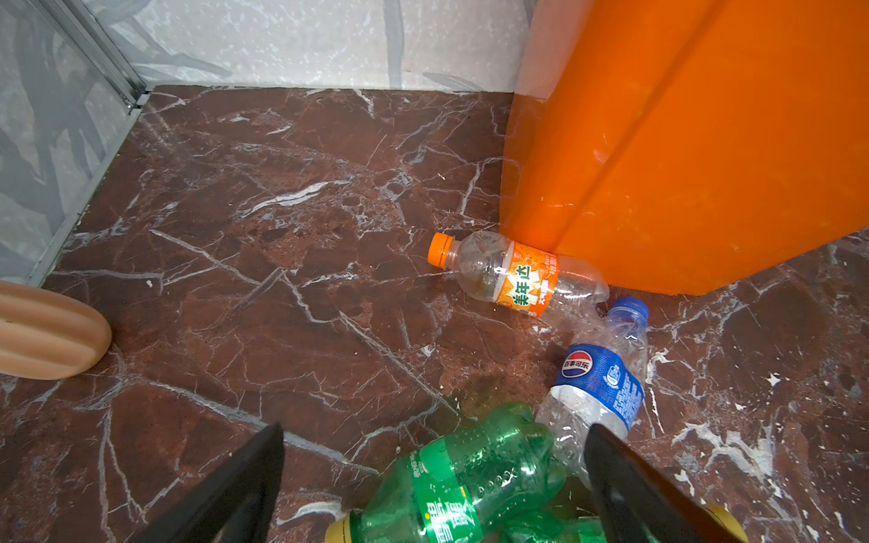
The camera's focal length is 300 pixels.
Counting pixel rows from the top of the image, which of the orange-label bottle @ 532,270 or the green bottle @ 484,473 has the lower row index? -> The orange-label bottle.
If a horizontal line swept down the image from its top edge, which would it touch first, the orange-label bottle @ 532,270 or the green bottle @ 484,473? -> The orange-label bottle.
